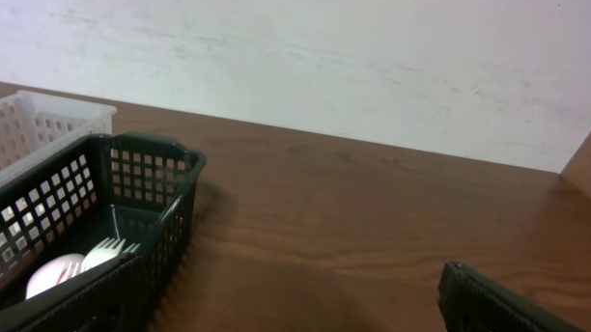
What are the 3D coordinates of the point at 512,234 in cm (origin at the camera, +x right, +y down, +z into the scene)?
(30.1, 9.5, 43.8)

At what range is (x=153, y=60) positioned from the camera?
1.785 ft

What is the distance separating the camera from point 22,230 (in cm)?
24.1

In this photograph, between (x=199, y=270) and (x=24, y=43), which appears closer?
(x=199, y=270)

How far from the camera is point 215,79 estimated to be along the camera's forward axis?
55.9 cm

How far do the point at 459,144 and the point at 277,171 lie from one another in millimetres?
384

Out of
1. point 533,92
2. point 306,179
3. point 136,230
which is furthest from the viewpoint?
point 533,92

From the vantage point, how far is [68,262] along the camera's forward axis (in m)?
0.27

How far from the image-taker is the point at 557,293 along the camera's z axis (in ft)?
1.15

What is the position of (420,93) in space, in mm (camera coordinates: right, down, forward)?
(226, -132, 571)

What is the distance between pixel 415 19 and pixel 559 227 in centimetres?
38.8

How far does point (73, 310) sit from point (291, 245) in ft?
0.95

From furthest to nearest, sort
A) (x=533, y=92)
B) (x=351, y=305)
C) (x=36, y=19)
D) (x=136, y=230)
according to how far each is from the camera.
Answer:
(x=533, y=92)
(x=36, y=19)
(x=136, y=230)
(x=351, y=305)

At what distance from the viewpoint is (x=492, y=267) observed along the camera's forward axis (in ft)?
1.22

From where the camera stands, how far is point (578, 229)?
0.48 metres

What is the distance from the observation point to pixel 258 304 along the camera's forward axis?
27.8 centimetres

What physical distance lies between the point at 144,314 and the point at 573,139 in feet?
2.54

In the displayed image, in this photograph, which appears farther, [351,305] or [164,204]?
[164,204]

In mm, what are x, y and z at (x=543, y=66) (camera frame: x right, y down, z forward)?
(428, -173, 545)

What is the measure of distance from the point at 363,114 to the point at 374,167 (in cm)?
11.3

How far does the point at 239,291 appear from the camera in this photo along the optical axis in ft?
0.94

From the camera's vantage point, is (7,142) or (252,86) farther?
(252,86)

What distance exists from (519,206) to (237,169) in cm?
45.6
